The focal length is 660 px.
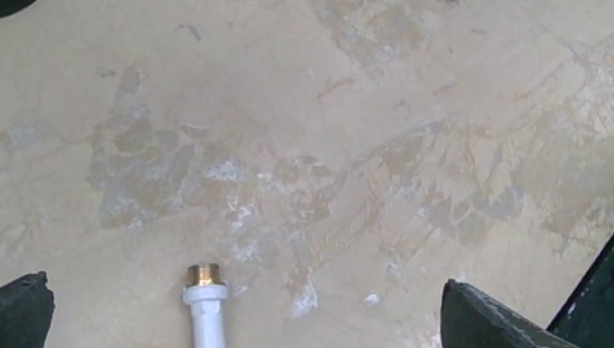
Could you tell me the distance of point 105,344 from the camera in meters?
0.390

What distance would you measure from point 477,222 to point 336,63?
0.159 meters

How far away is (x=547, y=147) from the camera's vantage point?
539 mm

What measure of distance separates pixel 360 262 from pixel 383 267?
0.056ft

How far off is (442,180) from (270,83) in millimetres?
147

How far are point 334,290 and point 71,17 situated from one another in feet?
0.858

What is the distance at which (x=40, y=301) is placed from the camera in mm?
136

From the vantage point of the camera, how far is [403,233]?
0.474 m

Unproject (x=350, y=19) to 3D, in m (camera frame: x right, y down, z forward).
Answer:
(0.033, -0.122, 0.525)

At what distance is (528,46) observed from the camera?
57.1 centimetres

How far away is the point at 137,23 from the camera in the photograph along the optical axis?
47.0 centimetres

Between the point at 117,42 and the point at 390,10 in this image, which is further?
the point at 390,10

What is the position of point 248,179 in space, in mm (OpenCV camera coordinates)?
(-41, 4, 454)

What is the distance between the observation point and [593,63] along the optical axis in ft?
1.922

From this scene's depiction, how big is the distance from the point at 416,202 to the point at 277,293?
126 mm

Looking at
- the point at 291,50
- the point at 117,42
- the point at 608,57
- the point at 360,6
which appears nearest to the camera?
the point at 117,42

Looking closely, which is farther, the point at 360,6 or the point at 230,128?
the point at 360,6

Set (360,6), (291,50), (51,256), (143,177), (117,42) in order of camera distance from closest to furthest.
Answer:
1. (51,256)
2. (143,177)
3. (117,42)
4. (291,50)
5. (360,6)

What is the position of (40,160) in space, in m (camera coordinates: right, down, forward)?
(-0.170, -0.008, 0.416)

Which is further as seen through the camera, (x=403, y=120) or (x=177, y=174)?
(x=403, y=120)

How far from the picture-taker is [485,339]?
0.384 feet

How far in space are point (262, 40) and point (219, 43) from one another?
0.109 feet

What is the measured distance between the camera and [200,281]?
39.9cm
